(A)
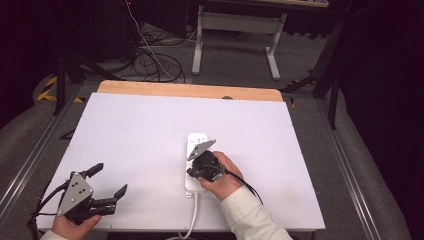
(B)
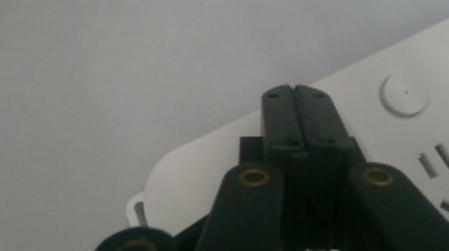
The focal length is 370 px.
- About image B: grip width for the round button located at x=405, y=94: 14mm
